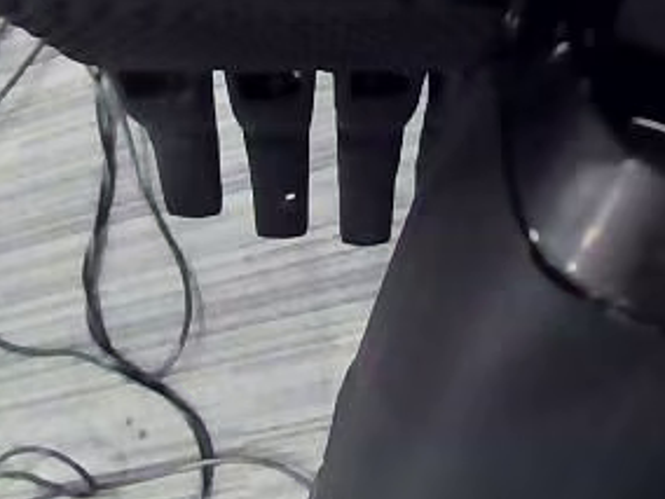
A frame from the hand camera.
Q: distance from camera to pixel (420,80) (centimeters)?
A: 11.2 cm
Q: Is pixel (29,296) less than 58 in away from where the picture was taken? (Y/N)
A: Y
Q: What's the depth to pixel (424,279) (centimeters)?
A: 7.7 cm
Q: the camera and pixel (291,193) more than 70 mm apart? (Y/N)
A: Y
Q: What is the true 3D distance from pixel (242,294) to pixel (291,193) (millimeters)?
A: 534 mm
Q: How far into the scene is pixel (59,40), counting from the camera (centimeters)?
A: 8.2 cm
